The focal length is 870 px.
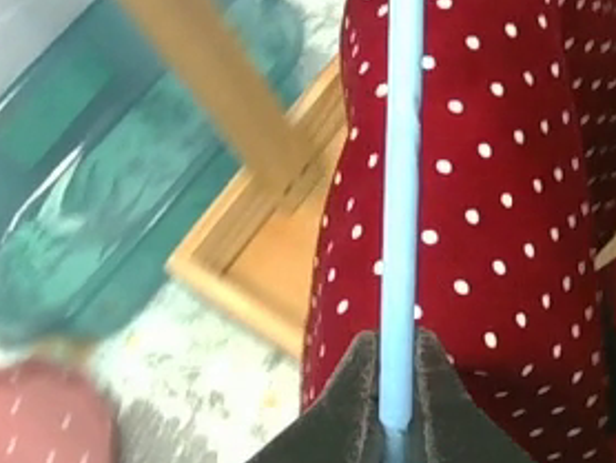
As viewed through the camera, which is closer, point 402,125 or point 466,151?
point 402,125

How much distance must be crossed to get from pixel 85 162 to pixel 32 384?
0.229m

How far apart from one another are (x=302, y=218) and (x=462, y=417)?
0.618 meters

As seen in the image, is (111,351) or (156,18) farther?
(111,351)

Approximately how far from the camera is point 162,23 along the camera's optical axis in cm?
55.0

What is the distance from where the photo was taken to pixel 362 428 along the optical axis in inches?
3.85

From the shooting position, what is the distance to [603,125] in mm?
255

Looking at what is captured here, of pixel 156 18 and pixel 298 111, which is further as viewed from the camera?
pixel 298 111

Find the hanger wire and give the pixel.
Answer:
[402, 32]

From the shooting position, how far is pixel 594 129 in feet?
0.824

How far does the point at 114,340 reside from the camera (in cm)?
73.8

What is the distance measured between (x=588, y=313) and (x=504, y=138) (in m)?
0.045

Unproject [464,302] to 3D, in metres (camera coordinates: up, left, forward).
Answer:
(-0.015, -0.033, 0.180)

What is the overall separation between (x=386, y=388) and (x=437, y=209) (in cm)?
8.2

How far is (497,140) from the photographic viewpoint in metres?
0.195

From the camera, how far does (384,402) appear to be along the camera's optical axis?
0.107 m

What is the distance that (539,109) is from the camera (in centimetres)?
20.4

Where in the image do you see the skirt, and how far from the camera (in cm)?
(517, 98), 20.2 cm

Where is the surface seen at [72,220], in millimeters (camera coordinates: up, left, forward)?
(10, 214, 827)
